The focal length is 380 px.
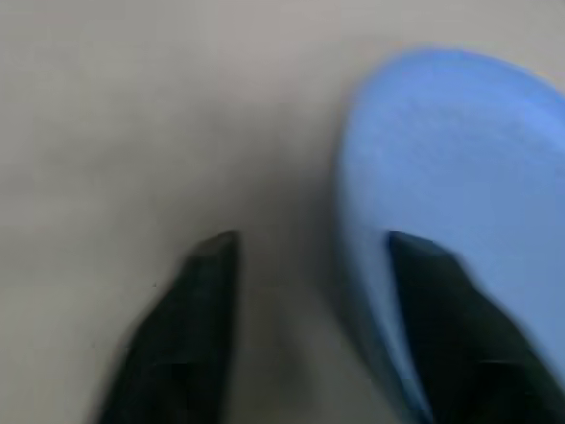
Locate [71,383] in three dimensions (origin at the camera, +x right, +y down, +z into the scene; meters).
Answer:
(-0.044, 0.036, 0.078)

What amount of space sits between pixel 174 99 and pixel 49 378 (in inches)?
3.44

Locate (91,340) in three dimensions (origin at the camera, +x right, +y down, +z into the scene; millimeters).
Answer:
(-42, 28, 82)

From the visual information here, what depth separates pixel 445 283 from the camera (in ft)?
0.251

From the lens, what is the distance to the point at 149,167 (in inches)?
4.32

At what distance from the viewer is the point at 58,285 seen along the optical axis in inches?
3.41

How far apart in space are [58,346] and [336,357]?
6.5 cm

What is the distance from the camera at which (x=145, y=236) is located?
0.099 meters

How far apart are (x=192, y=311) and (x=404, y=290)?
0.157ft

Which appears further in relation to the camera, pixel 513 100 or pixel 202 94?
pixel 513 100

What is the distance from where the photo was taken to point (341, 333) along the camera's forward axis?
0.332ft

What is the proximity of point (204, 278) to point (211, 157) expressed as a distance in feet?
0.161

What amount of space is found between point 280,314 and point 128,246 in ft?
0.140

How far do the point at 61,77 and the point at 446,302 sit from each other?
4.83 inches

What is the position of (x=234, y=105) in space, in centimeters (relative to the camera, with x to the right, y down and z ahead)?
(-1.7, -3.8, 13.3)

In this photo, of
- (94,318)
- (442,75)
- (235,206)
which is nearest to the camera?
(94,318)

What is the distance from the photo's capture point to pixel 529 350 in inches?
2.60

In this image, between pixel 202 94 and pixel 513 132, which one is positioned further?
pixel 513 132

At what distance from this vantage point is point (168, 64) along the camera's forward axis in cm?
13.1

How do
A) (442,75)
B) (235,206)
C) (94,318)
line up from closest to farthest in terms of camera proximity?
(94,318) < (235,206) < (442,75)

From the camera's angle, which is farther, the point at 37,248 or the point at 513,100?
the point at 513,100

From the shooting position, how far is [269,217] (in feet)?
0.379

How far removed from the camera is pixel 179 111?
0.405 feet
